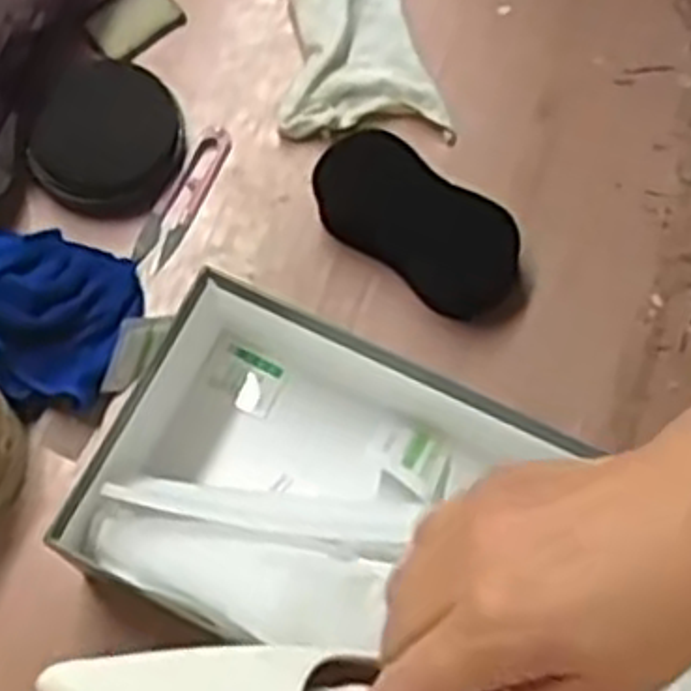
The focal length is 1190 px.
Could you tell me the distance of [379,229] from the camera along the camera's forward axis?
2.251ft

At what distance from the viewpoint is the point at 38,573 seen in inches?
25.22

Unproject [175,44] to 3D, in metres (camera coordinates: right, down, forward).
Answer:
(-0.110, -0.195, 0.754)

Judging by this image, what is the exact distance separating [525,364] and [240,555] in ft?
0.671

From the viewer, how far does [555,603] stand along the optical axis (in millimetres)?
335

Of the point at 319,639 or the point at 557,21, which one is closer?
the point at 319,639

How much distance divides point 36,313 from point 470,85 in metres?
0.300

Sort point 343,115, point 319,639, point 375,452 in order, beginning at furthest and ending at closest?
point 343,115
point 375,452
point 319,639

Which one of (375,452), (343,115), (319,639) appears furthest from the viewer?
(343,115)

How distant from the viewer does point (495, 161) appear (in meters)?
0.715

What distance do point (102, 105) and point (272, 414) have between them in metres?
0.211

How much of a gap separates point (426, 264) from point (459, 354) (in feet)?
0.182

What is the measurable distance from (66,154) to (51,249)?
0.061 m

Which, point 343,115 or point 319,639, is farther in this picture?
point 343,115

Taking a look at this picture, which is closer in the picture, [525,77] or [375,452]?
[375,452]

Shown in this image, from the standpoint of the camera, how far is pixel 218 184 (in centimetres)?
71.4

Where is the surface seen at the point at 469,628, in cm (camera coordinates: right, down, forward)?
(3.4, 7.8, 34.0)

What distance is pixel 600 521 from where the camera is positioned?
0.343 m

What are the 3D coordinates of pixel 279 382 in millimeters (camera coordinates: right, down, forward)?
(-37, 20, 673)

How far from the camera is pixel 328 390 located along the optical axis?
0.672 meters

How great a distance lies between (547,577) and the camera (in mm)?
338

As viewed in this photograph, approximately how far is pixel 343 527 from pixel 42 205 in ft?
0.925

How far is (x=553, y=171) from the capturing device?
0.720m
